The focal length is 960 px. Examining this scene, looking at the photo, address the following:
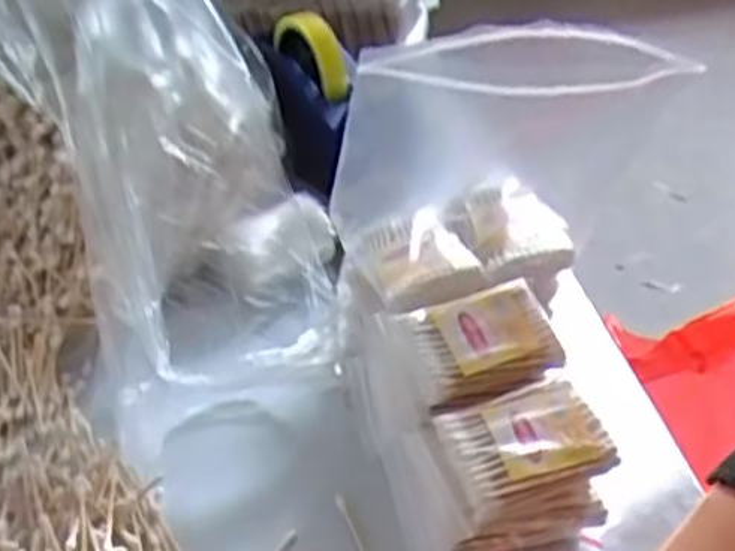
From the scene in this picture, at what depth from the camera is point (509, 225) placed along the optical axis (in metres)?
0.54

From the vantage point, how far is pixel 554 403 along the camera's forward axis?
1.485 feet

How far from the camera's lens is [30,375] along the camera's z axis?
59.9 centimetres

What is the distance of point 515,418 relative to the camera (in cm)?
44.7

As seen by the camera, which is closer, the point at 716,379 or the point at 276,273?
the point at 276,273

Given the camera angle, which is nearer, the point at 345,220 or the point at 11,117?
the point at 345,220

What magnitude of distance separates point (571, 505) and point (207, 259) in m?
0.27

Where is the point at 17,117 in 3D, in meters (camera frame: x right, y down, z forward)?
(-0.255, -0.115, 0.696)

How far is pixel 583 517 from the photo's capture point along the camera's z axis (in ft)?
1.50

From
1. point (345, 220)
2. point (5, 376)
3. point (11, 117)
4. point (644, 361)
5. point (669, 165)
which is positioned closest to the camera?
point (345, 220)

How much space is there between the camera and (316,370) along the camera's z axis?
54.1cm

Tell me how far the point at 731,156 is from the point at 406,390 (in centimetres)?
137.0

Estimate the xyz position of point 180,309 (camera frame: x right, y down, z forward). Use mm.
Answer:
(-111, 20, 571)

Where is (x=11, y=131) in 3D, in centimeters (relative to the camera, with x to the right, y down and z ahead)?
(-26.6, -10.8, 71.5)

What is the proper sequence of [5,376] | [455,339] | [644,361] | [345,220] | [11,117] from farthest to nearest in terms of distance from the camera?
[644,361] → [11,117] → [5,376] → [345,220] → [455,339]

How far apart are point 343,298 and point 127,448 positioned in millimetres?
157

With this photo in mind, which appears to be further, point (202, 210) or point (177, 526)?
point (202, 210)

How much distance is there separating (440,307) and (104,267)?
219 mm

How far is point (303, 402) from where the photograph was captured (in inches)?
21.80

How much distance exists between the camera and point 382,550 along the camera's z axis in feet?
1.57

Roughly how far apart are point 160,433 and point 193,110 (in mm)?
211

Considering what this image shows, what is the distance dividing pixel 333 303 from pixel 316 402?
0.07 m

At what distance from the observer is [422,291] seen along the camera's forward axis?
1.676 ft
